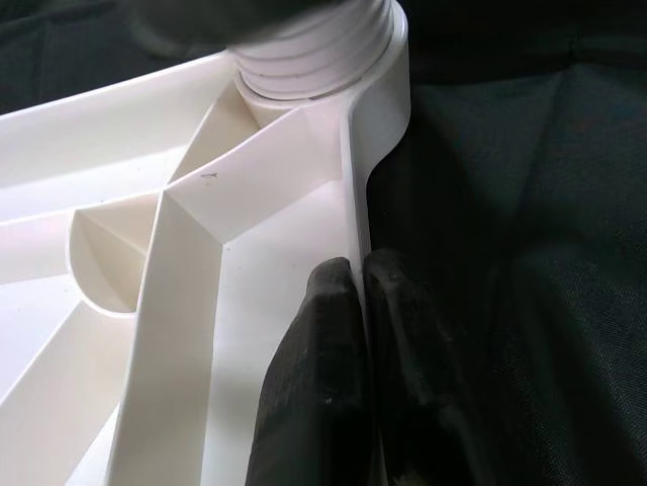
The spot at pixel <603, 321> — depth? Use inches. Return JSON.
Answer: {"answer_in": 4.3}
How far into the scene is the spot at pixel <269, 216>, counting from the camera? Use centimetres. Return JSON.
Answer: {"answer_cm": 15.7}
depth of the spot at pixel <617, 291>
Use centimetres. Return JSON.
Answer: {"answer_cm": 11.2}
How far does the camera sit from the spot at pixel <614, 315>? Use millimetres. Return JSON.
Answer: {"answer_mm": 109}
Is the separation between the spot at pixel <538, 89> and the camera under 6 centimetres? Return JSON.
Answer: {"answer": false}
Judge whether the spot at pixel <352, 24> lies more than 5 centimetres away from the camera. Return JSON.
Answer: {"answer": true}
